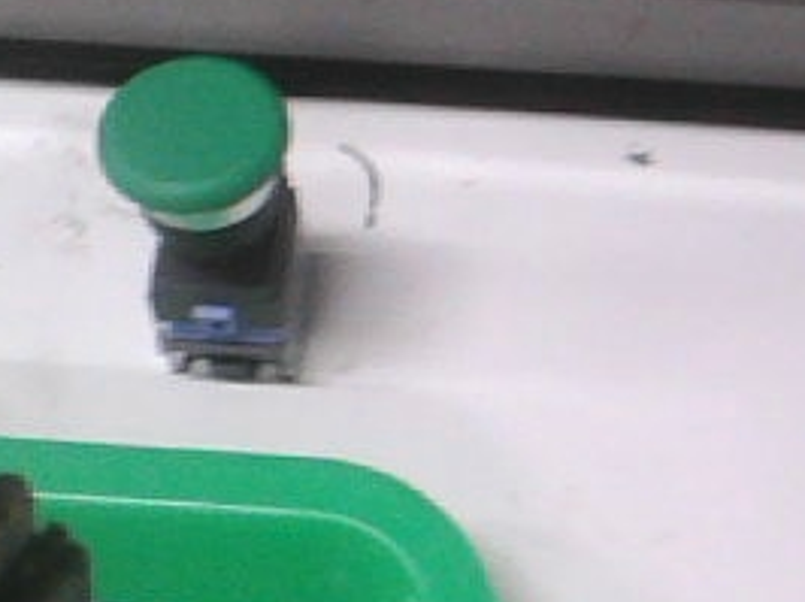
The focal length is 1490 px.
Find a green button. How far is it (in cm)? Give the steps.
Position in the image: (195, 137)
Edges: (140, 203), (248, 68)
Size in pixels = sqrt((248 - 140)**2 + (203 - 68)**2) = 173 px
Physical size ~ 3.5 cm
Distance = focal length * physical size / size in pixels = 1490 * 3.5 / 173 = 30.1 cm
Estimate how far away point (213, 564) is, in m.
0.295
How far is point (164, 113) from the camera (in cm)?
29.2
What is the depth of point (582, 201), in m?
0.375
